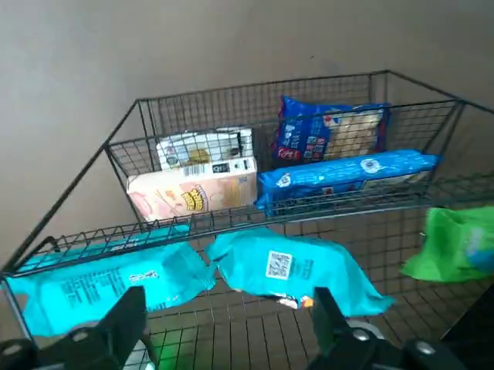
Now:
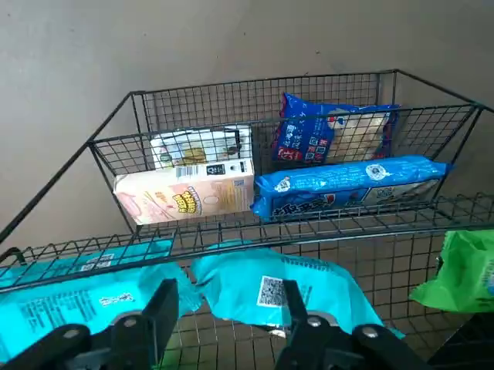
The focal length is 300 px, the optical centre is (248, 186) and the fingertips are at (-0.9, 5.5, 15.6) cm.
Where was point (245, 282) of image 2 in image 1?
[255, 257]
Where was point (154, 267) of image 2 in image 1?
[176, 246]
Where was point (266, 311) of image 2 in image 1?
[274, 281]
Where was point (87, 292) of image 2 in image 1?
[118, 270]
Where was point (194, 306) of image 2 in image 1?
[209, 285]
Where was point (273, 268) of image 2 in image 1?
[279, 245]
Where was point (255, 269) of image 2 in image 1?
[263, 245]
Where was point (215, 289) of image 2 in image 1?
[229, 263]
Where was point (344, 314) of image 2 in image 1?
[342, 285]
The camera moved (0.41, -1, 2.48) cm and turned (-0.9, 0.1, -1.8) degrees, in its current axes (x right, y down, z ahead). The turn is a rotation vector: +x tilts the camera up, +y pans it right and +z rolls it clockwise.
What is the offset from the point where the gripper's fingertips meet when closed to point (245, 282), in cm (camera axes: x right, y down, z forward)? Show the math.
In image 1: (255, 257)
Lens distortion: small
With the camera's turn undone = (255, 257) rotated by (0.9, -0.1, 1.8) degrees = (252, 252)
Parallax in y = 252 - 282 = -30 px
Pixels from centre = 252 - 186 = 66 px
Depth = (focal length * move down - pixels from centre * move ahead) / parallax = (300 * (-1) - 66 * 2.48) / (-30) = (-300 - 163.68) / (-30) = -463.68 / (-30) = 15.5 cm
Right of the camera = (x - centre x) * depth / focal length = (245 - 248) * 15.5 / 300 = -0.2 cm
Down from the camera = (y - centre y) * depth / focal length = (282 - 186) * 15.5 / 300 = 5.0 cm
From the fingertips = (right, down, depth) - fingertips = (-0.2, 5.0, 15.5) - (-0.9, 5.5, 15.6) = (0.7, -0.5, -0.1) cm
Between the fingers? yes
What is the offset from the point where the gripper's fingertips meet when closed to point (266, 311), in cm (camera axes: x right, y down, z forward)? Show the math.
In image 1: (274, 281)
Lens distortion: small
With the camera's turn undone = (274, 281) rotated by (0.9, -0.1, 1.8) degrees = (270, 277)
Parallax in y = 277 - 311 = -34 px
Pixels from centre = 277 - 186 = 91 px
Depth = (focal length * move down - pixels from centre * move ahead) / parallax = (300 * (-1) - 91 * 2.48) / (-34) = (-300 - 225.68) / (-34) = -525.68 / (-34) = 15.5 cm
Right of the camera = (x - centre x) * depth / focal length = (266 - 248) * 15.5 / 300 = 0.9 cm
Down from the camera = (y - centre y) * depth / focal length = (311 - 186) * 15.5 / 300 = 6.5 cm
From the fingertips = (right, down, depth) - fingertips = (0.9, 6.5, 15.5) - (-0.9, 5.5, 15.6) = (1.8, 1.0, -0.1) cm
Between the fingers? maybe
